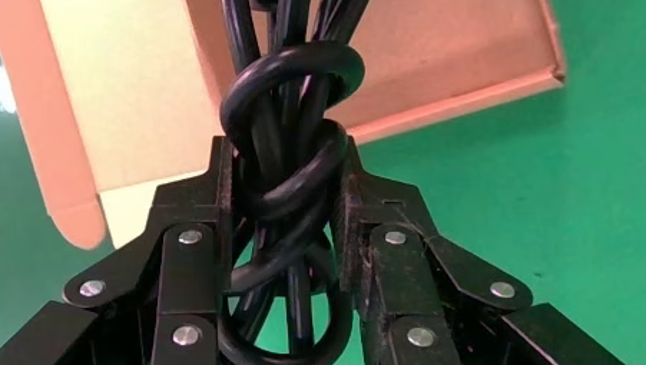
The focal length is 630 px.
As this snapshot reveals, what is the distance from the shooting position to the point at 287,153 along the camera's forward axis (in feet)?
0.492

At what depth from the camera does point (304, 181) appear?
148 millimetres

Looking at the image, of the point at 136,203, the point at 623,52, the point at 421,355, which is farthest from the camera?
the point at 136,203

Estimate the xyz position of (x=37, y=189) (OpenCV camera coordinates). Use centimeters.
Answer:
(-23.5, 0.6, 48.9)

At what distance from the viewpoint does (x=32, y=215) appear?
19.61 inches

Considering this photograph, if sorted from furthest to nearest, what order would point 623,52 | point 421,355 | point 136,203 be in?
point 136,203, point 623,52, point 421,355

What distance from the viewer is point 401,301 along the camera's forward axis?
106 millimetres

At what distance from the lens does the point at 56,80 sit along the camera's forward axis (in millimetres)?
456

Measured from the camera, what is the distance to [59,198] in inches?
18.86

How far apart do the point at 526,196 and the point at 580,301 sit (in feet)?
0.214

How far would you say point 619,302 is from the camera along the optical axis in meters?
0.362

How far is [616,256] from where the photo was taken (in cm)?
35.7

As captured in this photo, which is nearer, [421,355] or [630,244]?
[421,355]

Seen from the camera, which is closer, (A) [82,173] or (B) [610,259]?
(B) [610,259]

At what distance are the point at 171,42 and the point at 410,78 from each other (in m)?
0.150

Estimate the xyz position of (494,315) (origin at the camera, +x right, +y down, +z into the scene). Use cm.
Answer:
(2.9, 2.3, 11.1)

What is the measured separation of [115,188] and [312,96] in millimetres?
359

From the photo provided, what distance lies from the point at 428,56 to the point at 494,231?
108 millimetres

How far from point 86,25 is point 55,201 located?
0.485ft

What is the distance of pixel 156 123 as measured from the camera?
0.424 meters

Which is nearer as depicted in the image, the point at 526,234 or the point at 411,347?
the point at 411,347

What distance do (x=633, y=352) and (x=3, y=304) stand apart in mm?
487

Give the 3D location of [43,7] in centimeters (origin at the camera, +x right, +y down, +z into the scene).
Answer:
(-20.9, -13.1, 43.8)
